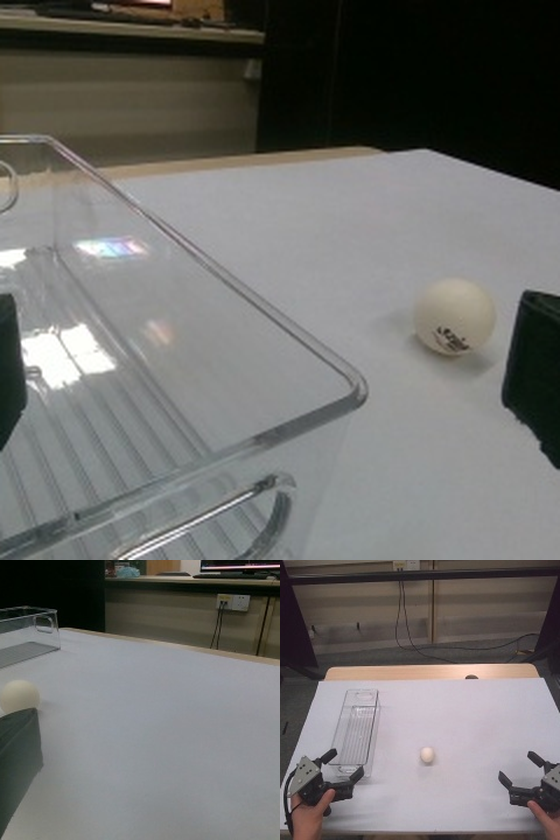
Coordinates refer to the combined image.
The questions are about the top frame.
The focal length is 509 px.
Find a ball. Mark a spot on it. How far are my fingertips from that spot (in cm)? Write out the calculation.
Where the fingertips would meet: pixel (255, 314), depth ≈ 11.4 cm
Ball: pixel (454, 316), depth ≈ 24.7 cm
Ahead = object depth − fingertip depth = 24.7 − 11.4 = 13.3 cm
Right of the fingertips ≈ 10.8 cm
Down from the fingertips ≈ 1.0 cm
Distance = √(ahead² + right² + down²) = √(13.3² + 10.8² + 1.0²) = 17.2 cm
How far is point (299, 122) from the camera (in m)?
1.470
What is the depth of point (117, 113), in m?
1.628
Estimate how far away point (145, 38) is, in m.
1.536
